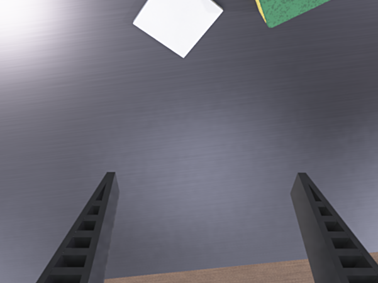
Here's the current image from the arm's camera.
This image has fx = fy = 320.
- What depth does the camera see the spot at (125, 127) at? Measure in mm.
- Somewhere near 360 millimeters.
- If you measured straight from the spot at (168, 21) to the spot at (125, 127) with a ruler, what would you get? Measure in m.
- It comes to 0.135 meters.
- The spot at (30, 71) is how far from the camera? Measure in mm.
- Depth: 304 millimeters.
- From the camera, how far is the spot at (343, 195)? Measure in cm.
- About 47.7 centimeters from the camera.
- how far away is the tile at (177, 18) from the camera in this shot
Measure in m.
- Roughly 0.272 meters from the viewpoint.
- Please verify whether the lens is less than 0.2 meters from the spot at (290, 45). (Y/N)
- N
